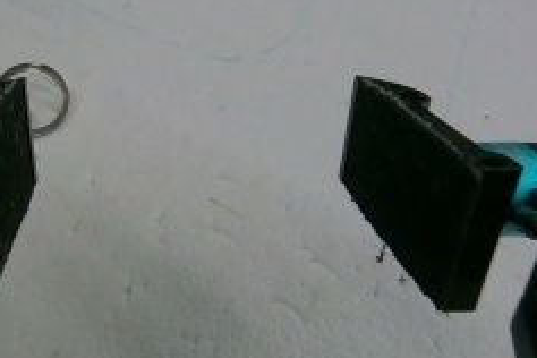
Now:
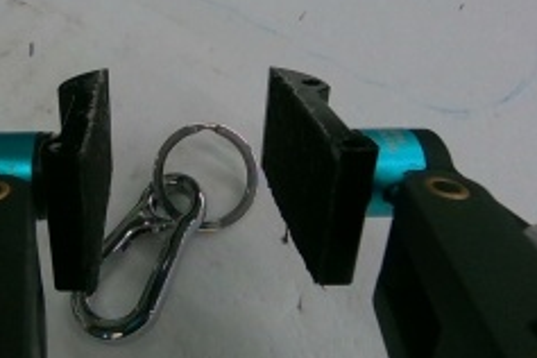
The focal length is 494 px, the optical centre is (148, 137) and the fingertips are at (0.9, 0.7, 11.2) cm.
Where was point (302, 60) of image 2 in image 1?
[122, 31]
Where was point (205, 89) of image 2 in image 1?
[47, 52]
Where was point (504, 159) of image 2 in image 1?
[259, 88]
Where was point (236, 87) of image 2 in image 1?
[70, 50]
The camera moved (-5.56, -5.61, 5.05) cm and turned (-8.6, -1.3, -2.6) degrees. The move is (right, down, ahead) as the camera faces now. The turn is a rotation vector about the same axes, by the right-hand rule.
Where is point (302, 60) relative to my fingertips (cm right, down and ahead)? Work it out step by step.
Same point in image 1: (122, 31)
Lens distortion: small
With the camera's turn undone = (122, 31) rotated by (8.6, 1.3, 2.6) degrees = (139, -51)
Parallax in x = 139 - 302 = -163 px
Pixels from centre = 139 - 148 = -9 px
Depth = (focal length * move right - pixels from centre * move ahead) / parallax = (494 * (-5.56) - (-9) * 5.05) / (-163) = (-2746.64 - (-45.45)) / (-163) = -2701.19 / (-163) = 16.6 cm
Right of the camera = (x - centre x) * depth / focal length = (302 - 148) * 16.6 / 494 = 5.2 cm
Down from the camera = (y - centre y) * depth / focal length = (60 - 137) * 16.6 / 494 = -2.6 cm
From the fingertips = (right, down, depth) - fingertips = (5.2, -2.6, 16.6) - (0.9, 0.7, 11.2) = (4.3, -3.3, 5.4) cm
Between the fingers? no
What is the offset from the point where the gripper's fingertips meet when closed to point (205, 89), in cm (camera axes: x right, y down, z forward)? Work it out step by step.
Same point in image 1: (47, 52)
Lens distortion: small
With the camera's turn undone = (47, 52) rotated by (8.6, 1.3, 2.6) degrees = (61, -31)
Parallax in x = 61 - 205 = -144 px
Pixels from centre = 61 - 148 = -87 px
Depth = (focal length * move right - pixels from centre * move ahead) / parallax = (494 * (-5.56) - (-87) * 5.05) / (-144) = (-2746.64 - (-439.35)) / (-144) = -2307.29 / (-144) = 16.0 cm
Right of the camera = (x - centre x) * depth / focal length = (205 - 148) * 16.0 / 494 = 1.8 cm
Down from the camera = (y - centre y) * depth / focal length = (89 - 137) * 16.0 / 494 = -1.6 cm
From the fingertips = (right, down, depth) - fingertips = (1.8, -1.6, 16.0) - (0.9, 0.7, 11.2) = (0.9, -2.3, 4.8) cm
Between the fingers? no
